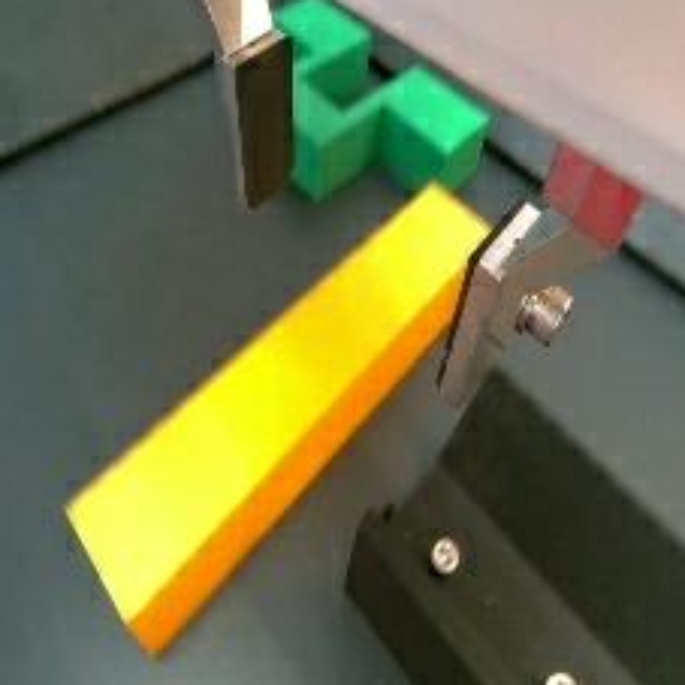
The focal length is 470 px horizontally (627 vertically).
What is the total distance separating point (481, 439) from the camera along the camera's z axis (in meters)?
0.196

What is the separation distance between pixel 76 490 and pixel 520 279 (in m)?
0.179

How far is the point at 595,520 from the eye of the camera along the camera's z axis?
0.177m

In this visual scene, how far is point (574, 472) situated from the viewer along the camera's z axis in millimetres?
180

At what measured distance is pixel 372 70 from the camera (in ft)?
1.224

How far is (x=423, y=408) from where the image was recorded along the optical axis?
0.744 feet

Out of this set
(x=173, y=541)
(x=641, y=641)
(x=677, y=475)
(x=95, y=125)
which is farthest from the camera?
(x=95, y=125)

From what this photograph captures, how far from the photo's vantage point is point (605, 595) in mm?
175

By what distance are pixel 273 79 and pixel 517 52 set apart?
4.44 inches

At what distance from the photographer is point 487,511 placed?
0.194 m

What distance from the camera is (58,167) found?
285 millimetres

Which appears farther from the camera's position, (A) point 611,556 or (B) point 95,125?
(B) point 95,125

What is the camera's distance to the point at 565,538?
0.593ft

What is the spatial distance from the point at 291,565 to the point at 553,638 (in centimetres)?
10.0

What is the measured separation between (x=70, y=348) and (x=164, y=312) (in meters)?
0.046

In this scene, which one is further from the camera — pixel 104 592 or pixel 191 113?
pixel 191 113

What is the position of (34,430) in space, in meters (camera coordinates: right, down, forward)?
(-0.136, 0.029, 0.200)

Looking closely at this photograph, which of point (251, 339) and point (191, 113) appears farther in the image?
point (191, 113)

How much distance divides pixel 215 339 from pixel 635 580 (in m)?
0.191

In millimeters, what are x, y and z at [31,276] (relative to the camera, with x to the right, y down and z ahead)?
(-164, -26, 242)

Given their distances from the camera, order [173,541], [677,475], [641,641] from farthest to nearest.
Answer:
[677,475], [641,641], [173,541]

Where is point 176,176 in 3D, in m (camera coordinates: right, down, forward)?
(-0.103, -0.077, 0.291)

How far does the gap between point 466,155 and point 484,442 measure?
0.520 feet
